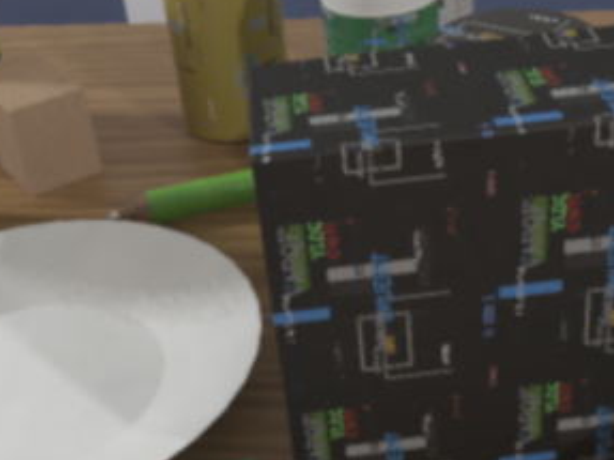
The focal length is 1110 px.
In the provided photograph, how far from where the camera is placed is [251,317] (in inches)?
18.38

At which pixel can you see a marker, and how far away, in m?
[191, 200], 0.577 m

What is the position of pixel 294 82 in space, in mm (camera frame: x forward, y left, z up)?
(329, 4, 43)

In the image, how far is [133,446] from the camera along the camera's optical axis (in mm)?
425

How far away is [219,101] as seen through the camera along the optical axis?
634 millimetres

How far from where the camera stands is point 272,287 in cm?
31.1

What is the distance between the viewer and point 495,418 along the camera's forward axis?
342 mm

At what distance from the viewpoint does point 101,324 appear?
0.506m

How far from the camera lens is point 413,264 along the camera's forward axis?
0.310 meters

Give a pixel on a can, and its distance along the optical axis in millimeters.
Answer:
(219,11), 605 millimeters

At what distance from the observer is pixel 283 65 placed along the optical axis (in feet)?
1.115
